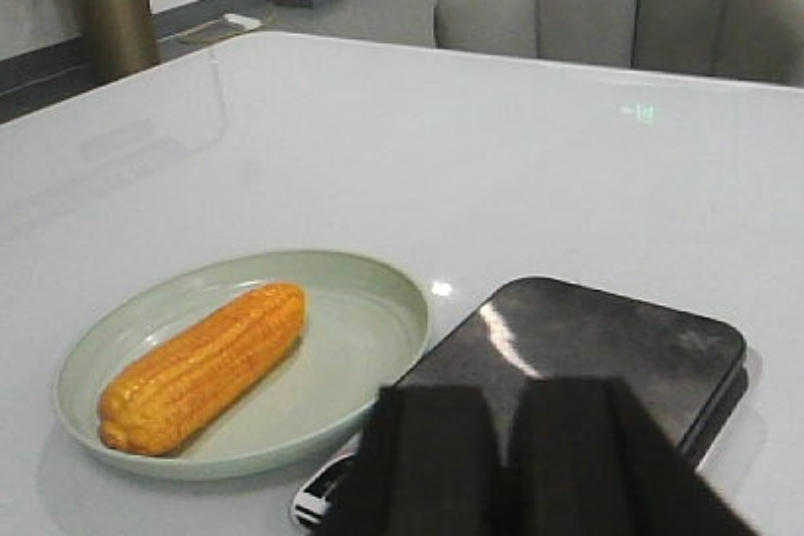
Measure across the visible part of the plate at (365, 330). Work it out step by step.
Real span ~ 19.1 cm
Edges: (57, 412), (428, 320)
Span in pixels = sqrt((428 - 57)**2 + (412 - 320)**2) = 382 px
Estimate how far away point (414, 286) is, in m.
0.553
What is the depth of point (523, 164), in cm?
77.4
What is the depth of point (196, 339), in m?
0.494
